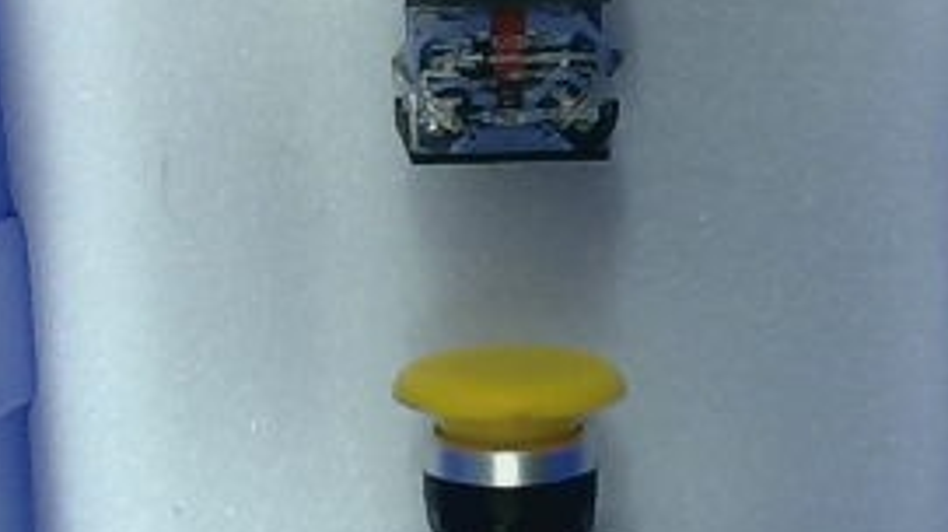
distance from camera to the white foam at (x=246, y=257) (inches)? 11.3 inches
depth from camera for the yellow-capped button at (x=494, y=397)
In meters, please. 0.262 meters
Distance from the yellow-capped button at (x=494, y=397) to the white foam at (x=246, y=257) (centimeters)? 5.6 centimeters
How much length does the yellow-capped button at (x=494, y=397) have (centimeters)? 3.5 centimeters
